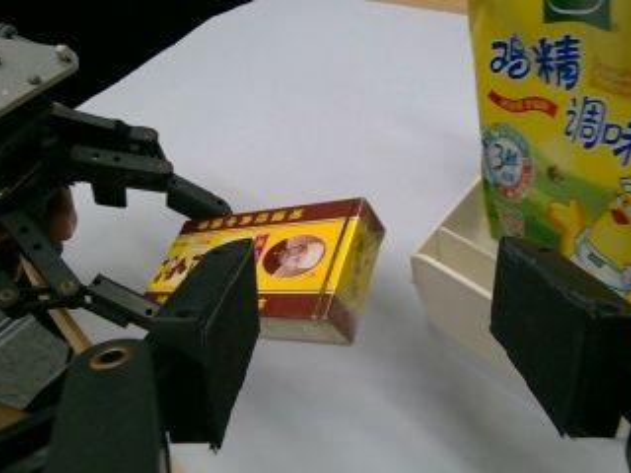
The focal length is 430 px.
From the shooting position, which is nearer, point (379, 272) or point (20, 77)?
point (20, 77)

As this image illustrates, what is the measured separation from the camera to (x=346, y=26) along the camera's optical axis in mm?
542

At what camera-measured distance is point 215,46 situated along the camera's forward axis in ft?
1.970

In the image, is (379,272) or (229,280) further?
(379,272)

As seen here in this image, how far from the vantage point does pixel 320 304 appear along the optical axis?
16.8 centimetres

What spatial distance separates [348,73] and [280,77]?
8.2 cm

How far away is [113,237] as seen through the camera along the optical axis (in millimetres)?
409

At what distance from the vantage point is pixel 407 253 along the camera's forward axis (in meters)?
0.309

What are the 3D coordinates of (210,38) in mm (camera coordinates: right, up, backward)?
(-150, 283, -620)

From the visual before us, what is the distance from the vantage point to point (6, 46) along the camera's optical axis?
17.7cm

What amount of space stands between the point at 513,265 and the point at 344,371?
7.77 inches

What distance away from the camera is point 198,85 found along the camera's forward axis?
54.3 centimetres

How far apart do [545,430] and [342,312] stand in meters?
0.139

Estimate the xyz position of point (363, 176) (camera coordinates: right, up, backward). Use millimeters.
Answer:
(42, 52, -369)

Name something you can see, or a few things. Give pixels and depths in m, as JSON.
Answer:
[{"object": "yellow chicken-seasoning pouch", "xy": [604, 148], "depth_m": 0.157}, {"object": "box", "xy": [282, 261], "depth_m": 0.193}]

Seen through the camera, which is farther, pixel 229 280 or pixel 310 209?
pixel 310 209

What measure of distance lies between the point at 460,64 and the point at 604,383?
42.7 cm

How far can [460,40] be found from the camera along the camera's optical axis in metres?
0.457
